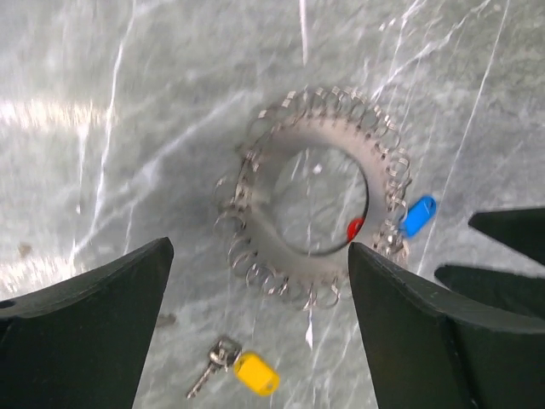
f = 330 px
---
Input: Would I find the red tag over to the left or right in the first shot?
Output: right
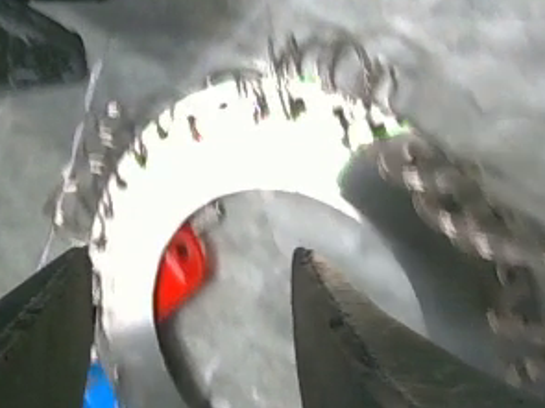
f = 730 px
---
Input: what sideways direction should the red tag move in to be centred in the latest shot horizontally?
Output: right
